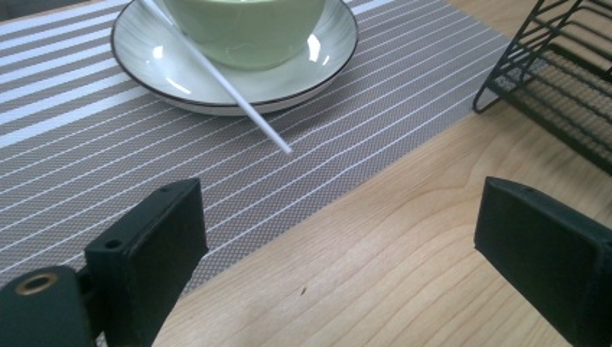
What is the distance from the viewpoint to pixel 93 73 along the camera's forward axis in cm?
24.4

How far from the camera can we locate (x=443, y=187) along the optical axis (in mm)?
199

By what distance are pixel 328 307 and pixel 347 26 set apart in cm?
20.8

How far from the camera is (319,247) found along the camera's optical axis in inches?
6.83

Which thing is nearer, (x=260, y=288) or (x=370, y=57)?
(x=260, y=288)

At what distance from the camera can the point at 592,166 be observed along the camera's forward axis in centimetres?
21.4

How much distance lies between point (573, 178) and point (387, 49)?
171 mm

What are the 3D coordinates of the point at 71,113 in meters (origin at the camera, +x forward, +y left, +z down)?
(0.220, 0.166, -0.042)

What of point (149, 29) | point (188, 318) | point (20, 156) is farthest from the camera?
point (149, 29)

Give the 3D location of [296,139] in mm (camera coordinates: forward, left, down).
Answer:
(215, 7, -23)

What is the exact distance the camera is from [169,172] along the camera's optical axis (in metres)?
0.20

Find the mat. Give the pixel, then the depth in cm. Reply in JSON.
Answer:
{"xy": [225, 143], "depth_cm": 21.1}

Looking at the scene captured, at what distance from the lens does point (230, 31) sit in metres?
0.19

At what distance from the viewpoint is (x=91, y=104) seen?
225 millimetres

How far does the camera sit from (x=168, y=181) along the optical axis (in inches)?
7.57

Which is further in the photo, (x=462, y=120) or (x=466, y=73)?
(x=466, y=73)

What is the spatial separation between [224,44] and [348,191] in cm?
12.5

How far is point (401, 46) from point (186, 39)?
183mm
